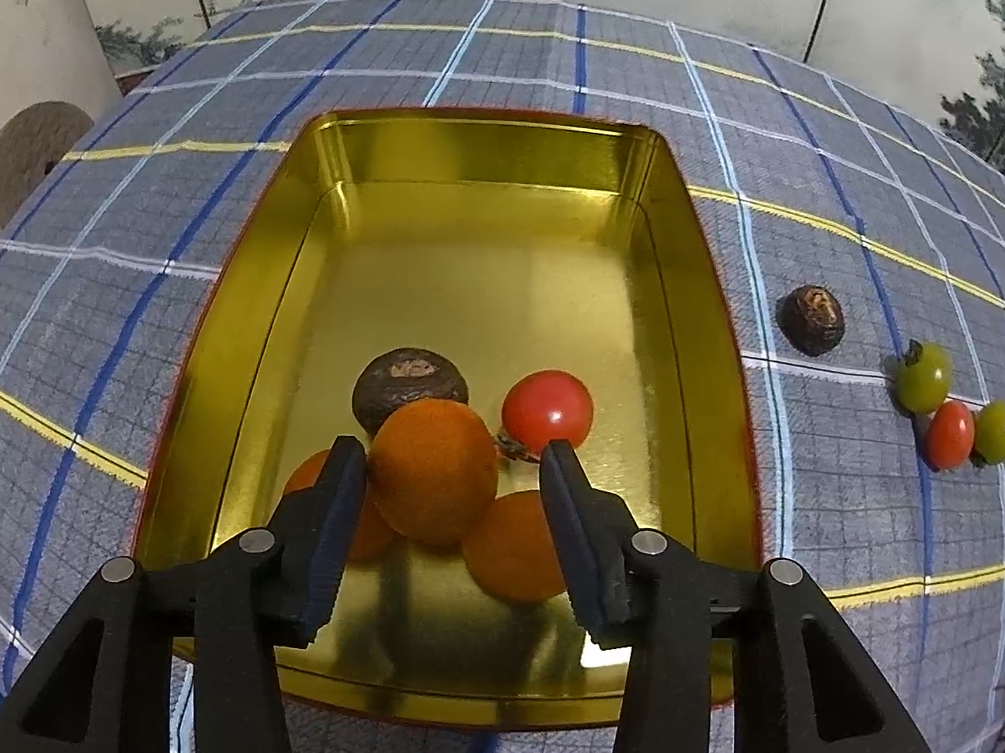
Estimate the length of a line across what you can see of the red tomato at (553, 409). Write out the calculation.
Actual span ≈ 3.2 cm
Opposite edges: (502, 424), (592, 399)
Apparent span = √((592 − 502)² + (424 − 399)²) = 93 px
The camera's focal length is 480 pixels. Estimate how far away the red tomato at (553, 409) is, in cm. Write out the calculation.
Distance = focal length × actual span / apparent span = 480 × 3.2 / 93 = 16.5 cm
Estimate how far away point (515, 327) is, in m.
0.203
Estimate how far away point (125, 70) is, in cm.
120.1
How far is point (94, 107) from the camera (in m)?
1.216
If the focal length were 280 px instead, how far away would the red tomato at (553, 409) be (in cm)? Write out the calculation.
Distance = focal length × actual span / apparent span = 280 × 3.2 / 93 = 9.6 cm
